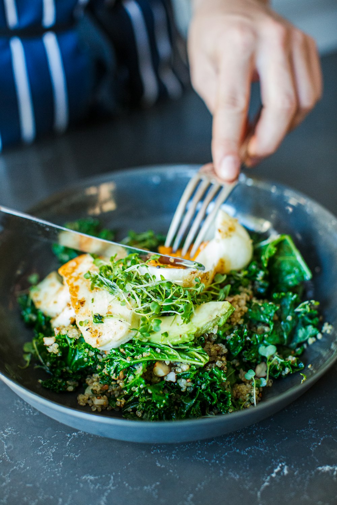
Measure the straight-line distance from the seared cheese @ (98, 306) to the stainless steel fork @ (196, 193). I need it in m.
About 0.130 m.
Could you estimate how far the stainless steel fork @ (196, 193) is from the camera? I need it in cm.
About 46.2 cm.
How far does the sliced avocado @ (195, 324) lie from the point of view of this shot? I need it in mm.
About 360 mm.
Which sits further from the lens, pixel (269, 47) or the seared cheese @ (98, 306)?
Pixel (269, 47).
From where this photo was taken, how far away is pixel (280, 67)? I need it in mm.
About 460 mm.
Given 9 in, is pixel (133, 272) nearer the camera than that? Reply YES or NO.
NO.
